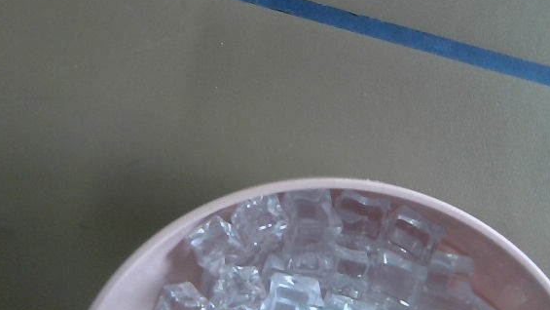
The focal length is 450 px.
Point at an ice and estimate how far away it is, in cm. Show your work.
Position in the image: (216, 246)
Edge pixels: (196, 258), (236, 232)
Apparent size = sqrt((236 - 196)^2 + (258 - 232)^2) = 48 px
Real size ≈ 2.3 cm
Depth = focal length * real size / apparent size = 450 * 2.3 / 48 = 21.6 cm
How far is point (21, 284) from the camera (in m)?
0.268
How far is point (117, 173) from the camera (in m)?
0.260
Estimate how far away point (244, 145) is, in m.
0.256
